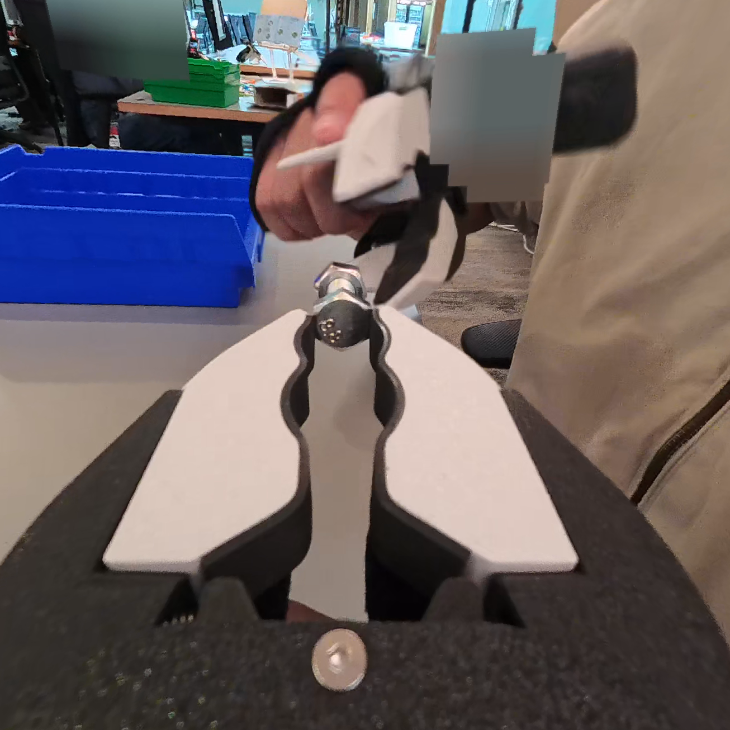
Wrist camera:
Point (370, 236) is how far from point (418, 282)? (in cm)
About 7.7 cm.
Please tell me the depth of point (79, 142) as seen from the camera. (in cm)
About 188.5 cm.
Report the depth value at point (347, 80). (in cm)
About 20.2 cm.
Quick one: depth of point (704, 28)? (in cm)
About 26.3 cm.
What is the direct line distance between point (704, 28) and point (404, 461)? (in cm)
About 34.1 cm.
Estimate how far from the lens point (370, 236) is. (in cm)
About 23.8 cm.
